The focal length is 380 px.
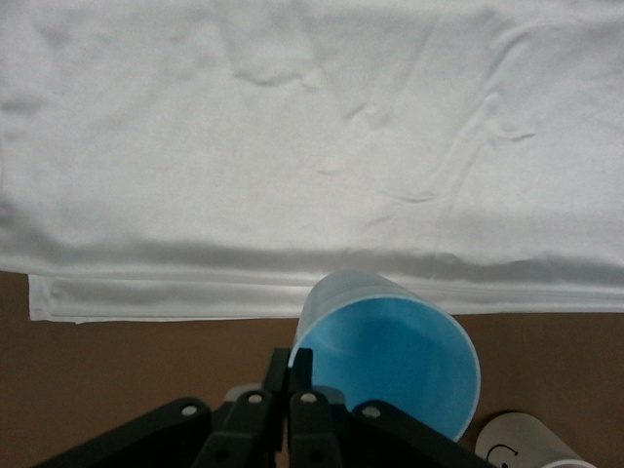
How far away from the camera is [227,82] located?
1.172ft

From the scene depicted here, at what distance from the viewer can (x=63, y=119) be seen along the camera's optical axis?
1.150 ft

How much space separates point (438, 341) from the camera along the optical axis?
0.185m

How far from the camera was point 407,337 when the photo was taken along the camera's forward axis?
0.697 ft

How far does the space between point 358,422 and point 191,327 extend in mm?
311

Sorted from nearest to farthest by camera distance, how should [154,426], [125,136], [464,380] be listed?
1. [154,426]
2. [464,380]
3. [125,136]

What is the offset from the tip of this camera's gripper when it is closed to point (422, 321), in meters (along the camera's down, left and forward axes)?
(-0.018, -0.067, 0.035)

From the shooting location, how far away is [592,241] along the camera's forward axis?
0.398 meters

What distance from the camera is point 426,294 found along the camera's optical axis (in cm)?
39.0

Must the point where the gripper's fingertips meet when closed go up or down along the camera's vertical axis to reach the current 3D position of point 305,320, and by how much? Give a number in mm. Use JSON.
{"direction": "up", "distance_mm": 25}

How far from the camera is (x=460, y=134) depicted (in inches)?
14.84

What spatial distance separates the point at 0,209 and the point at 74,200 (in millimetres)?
68

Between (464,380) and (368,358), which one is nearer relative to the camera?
(464,380)

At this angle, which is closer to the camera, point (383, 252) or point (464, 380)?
point (464, 380)

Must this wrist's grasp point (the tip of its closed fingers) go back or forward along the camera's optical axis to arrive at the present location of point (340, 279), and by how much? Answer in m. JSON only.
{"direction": "forward", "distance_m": 0.050}

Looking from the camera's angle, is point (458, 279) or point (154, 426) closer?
point (154, 426)

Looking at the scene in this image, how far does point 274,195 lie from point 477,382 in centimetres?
26.3

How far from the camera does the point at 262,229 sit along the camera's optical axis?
1.223ft

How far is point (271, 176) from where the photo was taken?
0.370 meters

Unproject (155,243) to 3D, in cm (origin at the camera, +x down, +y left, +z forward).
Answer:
(0.5, 15.4, 36.5)

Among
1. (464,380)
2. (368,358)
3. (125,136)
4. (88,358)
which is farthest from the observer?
(88,358)

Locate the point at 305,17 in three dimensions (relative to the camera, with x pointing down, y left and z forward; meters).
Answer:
(-0.209, 0.009, 0.354)

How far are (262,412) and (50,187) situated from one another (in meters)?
0.354

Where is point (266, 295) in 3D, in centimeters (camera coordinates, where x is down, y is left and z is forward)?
(5.8, 4.8, 38.0)

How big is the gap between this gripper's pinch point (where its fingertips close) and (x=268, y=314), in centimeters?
22.3

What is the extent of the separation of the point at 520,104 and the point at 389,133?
0.449ft

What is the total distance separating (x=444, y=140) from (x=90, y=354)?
417mm
